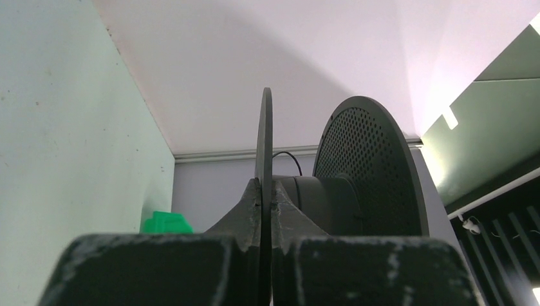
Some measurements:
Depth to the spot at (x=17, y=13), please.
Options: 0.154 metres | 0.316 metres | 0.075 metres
0.316 metres
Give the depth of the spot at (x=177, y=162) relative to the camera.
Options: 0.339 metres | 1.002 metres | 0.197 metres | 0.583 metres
1.002 metres
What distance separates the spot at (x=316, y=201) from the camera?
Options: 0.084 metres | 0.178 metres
0.178 metres
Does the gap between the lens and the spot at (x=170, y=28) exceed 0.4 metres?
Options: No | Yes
Yes
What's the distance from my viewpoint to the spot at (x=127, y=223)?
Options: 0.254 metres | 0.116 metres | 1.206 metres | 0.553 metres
0.553 metres
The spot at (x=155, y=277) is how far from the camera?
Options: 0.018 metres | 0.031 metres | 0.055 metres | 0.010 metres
0.031 metres
